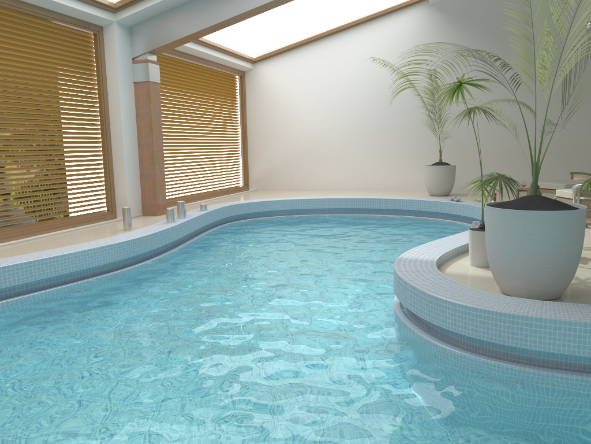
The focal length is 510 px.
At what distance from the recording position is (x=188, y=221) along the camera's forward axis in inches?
294

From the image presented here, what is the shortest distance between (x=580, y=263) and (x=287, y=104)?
9.18 meters

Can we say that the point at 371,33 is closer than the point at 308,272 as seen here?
No

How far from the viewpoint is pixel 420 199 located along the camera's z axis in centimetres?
949

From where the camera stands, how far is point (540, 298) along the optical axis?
353cm

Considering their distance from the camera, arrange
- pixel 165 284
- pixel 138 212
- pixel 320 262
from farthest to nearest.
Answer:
1. pixel 138 212
2. pixel 320 262
3. pixel 165 284

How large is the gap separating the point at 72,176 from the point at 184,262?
2.84 meters

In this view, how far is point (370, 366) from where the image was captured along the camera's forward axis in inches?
124

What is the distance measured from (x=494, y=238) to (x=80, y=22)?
22.0 feet

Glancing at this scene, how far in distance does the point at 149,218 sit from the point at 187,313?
441cm

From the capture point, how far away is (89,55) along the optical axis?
7.98 meters

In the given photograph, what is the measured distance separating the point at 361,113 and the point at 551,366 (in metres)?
9.70

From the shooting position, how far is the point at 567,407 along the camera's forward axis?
8.60ft

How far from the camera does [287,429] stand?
2.48 meters

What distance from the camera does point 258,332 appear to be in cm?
379

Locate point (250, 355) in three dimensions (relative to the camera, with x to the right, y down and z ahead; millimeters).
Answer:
(-298, 879, 3368)

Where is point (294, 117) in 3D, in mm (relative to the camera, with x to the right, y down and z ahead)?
(-21, -2600, 12706)

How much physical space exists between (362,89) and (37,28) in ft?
23.6

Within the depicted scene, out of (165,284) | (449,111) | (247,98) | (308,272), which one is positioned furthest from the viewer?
(247,98)

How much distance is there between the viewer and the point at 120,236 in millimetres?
6120

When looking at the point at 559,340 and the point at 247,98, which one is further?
the point at 247,98

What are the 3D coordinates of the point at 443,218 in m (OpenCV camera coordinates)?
(2.68, -0.06, 9.28)
